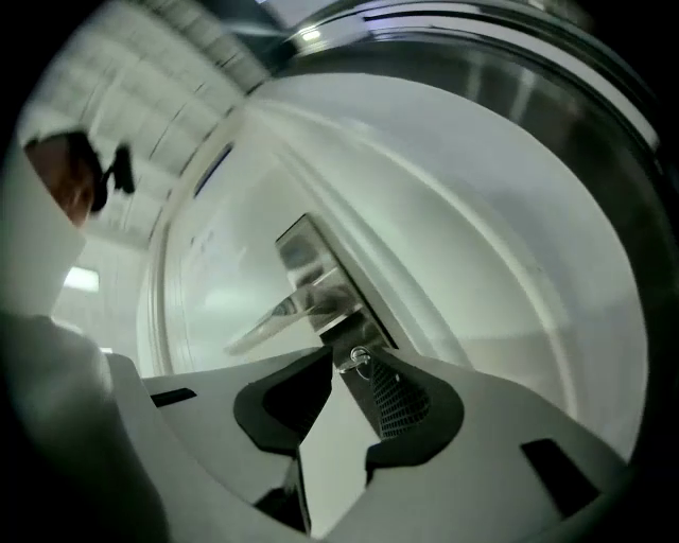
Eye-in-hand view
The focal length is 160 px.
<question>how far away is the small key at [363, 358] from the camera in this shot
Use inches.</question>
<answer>5.9 inches</answer>
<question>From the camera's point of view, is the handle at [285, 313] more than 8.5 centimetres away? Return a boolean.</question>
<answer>true</answer>
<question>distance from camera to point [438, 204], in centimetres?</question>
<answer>11.4 centimetres</answer>
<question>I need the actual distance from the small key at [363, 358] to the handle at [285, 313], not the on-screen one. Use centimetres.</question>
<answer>8.9 centimetres</answer>
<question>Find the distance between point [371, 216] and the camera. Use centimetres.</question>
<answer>14.6 centimetres</answer>
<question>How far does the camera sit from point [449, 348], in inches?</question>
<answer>4.1 inches</answer>
